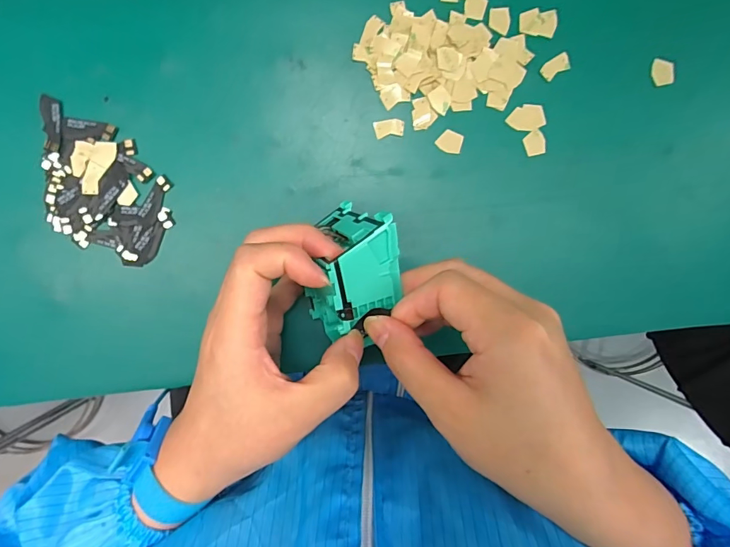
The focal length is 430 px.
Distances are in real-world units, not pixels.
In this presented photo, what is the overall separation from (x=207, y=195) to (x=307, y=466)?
18.5cm

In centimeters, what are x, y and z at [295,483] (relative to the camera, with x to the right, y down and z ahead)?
(-3.9, 11.8, 24.0)

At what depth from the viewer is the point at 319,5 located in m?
0.282

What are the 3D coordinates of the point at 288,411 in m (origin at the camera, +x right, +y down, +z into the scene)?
(-0.036, 0.065, 0.199)

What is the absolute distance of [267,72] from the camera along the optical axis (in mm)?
279

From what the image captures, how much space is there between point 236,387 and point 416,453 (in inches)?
4.72

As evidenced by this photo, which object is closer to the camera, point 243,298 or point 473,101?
point 243,298

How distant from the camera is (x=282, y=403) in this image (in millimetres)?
200

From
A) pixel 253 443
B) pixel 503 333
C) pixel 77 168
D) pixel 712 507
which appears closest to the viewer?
pixel 503 333

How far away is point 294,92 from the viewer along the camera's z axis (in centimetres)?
28.1

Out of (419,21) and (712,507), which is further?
(419,21)

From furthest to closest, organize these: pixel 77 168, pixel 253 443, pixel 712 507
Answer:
pixel 77 168 → pixel 712 507 → pixel 253 443

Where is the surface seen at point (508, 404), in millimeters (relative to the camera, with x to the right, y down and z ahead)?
(59, 54, 179)

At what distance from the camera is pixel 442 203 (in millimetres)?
295

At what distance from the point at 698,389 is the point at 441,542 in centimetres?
50.2

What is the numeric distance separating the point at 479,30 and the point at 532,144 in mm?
83

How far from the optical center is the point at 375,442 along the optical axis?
26.0 centimetres

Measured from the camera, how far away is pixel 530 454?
0.180 meters

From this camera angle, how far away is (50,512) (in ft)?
0.782

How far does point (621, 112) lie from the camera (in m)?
0.298

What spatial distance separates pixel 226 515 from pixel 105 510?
7.2 centimetres

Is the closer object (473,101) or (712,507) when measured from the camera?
(712,507)

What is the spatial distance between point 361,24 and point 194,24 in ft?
0.358
